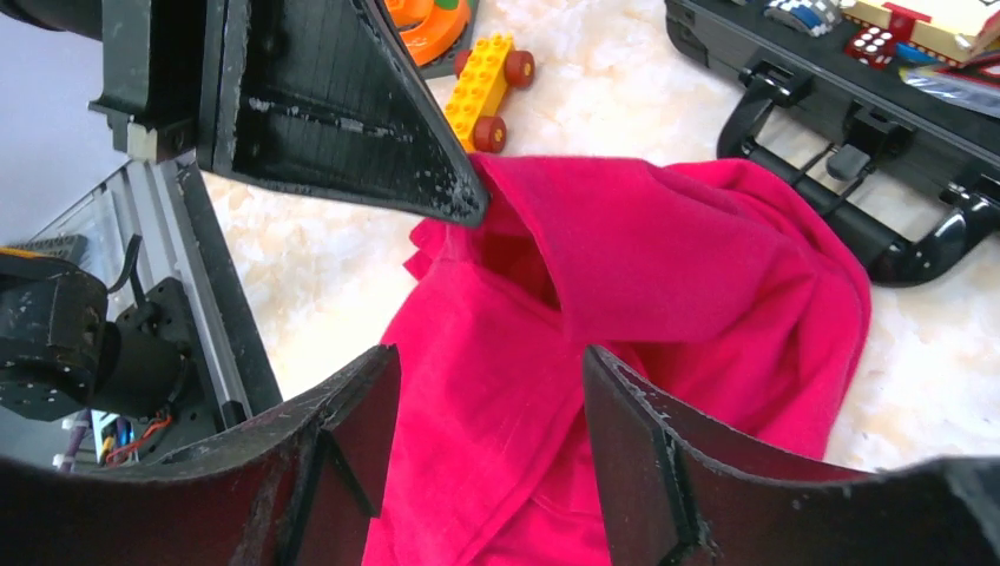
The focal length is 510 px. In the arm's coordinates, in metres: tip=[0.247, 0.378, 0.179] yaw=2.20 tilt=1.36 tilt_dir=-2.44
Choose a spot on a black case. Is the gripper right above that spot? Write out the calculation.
Black case: at (897, 132)
Spot straight below the gripper: (577, 441)
Error right in the picture ≈ 0.177 m
Error up in the picture ≈ 0.132 m
Picture right, in the arm's axes = (cos(yaw), sin(yaw)) = (cos(2.20), sin(2.20)) = (-0.589, 0.808)
Picture up, in the arm's axes = (-sin(yaw), cos(yaw)) = (-0.808, -0.589)
Move = error right × picture right + error up × picture up = 0.177 × (-0.589, 0.808) + 0.132 × (-0.808, -0.589) = (-0.211, 0.065) m
Target = tip + move = (0.247, 0.378) + (-0.211, 0.065) = (0.036, 0.443) m
Length of the move = √((-0.211)² + 0.065²) = 0.221 m
Lined up (within 0.02 m)? 0.221 ≥ 0.02, so no
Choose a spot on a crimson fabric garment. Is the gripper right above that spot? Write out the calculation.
Crimson fabric garment: at (737, 307)
Spot straight below the gripper: (577, 441)
Error right in the picture ≈ 0.085 m
Error up in the picture ≈ 0.049 m
Picture right, in the arm's axes = (cos(yaw), sin(yaw)) = (cos(2.20), sin(2.20)) = (-0.589, 0.808)
Picture up, in the arm's axes = (-sin(yaw), cos(yaw)) = (-0.808, -0.589)
Move = error right × picture right + error up × picture up = 0.085 × (-0.589, 0.808) + 0.049 × (-0.808, -0.589) = (-0.090, 0.040) m
Target = tip + move = (0.247, 0.378) + (-0.090, 0.040) = (0.157, 0.418) m
Length of the move = √((-0.090)² + 0.040²) = 0.098 m
Lined up (within 0.02 m)? 0.098 ≥ 0.02, so no
